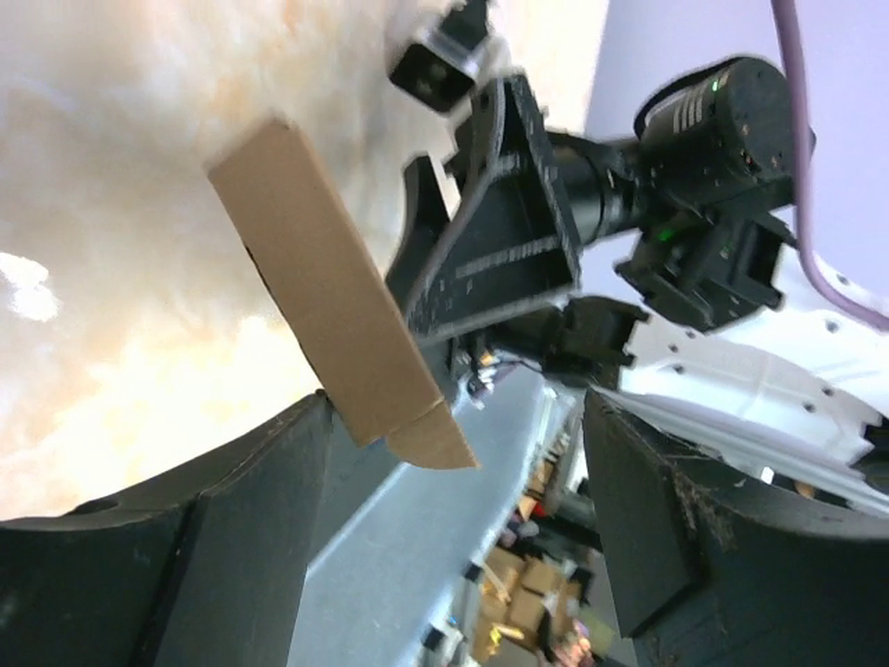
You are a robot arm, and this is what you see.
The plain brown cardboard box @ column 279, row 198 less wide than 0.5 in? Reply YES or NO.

NO

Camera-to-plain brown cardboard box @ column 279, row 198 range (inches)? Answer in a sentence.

The camera depth at the plain brown cardboard box @ column 279, row 198 is 4.9 in.

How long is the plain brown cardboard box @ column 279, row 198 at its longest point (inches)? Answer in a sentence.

From one end to the other, the plain brown cardboard box @ column 279, row 198 is roughly 3.7 in.

